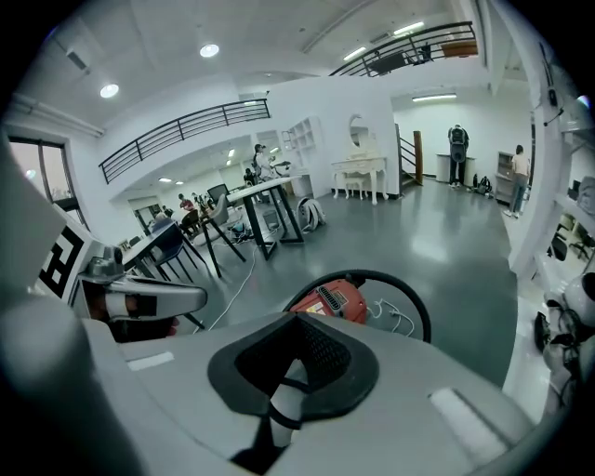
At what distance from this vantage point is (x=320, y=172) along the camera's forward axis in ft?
10.679

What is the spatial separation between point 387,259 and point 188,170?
6219 millimetres

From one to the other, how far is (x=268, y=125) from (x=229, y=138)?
1.474 meters

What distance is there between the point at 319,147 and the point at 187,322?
3.897 meters

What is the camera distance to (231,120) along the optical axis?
364.7 cm

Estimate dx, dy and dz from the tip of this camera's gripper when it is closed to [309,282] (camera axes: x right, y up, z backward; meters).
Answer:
(0.104, -0.293, -1.040)

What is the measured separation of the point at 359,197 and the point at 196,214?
3942 millimetres

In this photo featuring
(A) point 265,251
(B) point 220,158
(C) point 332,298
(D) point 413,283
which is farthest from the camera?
(B) point 220,158

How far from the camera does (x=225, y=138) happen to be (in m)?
3.720

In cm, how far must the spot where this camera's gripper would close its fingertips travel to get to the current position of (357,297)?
40.9

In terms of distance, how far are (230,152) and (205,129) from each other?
1.235 m

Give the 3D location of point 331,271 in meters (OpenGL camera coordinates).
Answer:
(0.292, -0.269, -1.179)

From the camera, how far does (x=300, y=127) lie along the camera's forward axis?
9.964 feet

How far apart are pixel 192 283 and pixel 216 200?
2311 millimetres

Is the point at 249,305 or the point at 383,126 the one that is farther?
the point at 383,126

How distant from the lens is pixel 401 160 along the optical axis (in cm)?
194.3

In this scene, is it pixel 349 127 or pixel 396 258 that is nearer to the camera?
pixel 396 258

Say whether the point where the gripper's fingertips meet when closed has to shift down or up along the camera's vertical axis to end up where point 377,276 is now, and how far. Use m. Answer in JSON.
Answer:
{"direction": "down", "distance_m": 0.095}

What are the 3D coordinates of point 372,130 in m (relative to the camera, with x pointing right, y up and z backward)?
(1.316, 1.938, -1.937)

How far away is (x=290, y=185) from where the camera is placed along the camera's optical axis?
3.964 metres

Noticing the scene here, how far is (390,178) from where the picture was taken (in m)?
2.123

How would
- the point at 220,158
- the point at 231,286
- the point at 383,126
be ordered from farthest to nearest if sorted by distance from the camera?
the point at 220,158 > the point at 383,126 > the point at 231,286

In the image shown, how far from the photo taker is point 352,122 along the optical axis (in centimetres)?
212.2

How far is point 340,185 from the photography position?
3.020 m

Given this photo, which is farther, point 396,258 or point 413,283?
point 396,258

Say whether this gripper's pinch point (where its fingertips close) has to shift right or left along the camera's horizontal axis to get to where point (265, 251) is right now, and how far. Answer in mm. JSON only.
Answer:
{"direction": "left", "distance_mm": 343}

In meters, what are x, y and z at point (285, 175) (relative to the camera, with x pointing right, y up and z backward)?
(-0.352, 1.988, -4.050)
